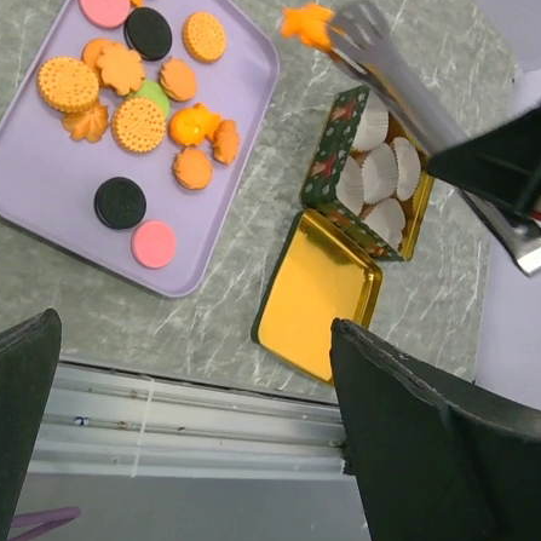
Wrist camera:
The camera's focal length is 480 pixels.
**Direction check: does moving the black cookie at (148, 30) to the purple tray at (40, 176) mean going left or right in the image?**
Left

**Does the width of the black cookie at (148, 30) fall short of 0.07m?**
Yes

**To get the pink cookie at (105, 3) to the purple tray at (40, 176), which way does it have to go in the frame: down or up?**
Down

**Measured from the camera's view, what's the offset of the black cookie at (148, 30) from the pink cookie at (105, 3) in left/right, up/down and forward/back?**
Right by 0.035m; down by 0.016m; forward by 0.018m

